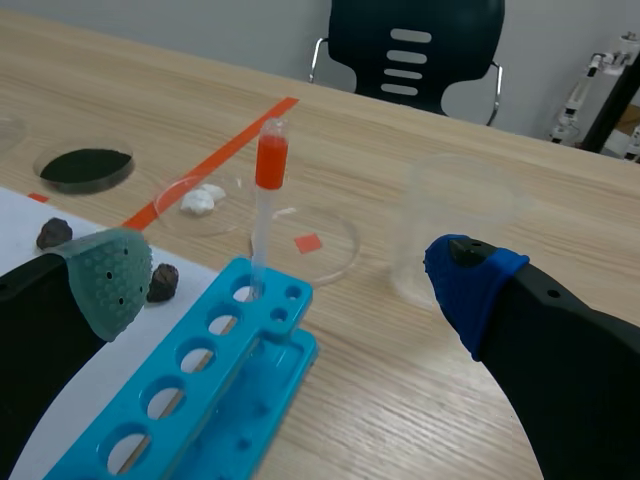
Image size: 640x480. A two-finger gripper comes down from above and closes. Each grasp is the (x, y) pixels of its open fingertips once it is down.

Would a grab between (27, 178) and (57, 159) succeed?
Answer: No

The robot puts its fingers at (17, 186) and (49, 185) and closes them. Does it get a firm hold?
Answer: No

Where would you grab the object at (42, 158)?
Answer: [[30, 165], [61, 164]]

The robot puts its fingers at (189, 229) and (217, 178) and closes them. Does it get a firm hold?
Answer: Yes

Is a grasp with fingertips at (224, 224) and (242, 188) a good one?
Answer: No

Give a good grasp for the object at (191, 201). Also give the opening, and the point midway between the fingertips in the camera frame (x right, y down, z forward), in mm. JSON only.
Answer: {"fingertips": [[180, 196], [227, 206]], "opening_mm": 47, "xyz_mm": [-114, -34, 365]}

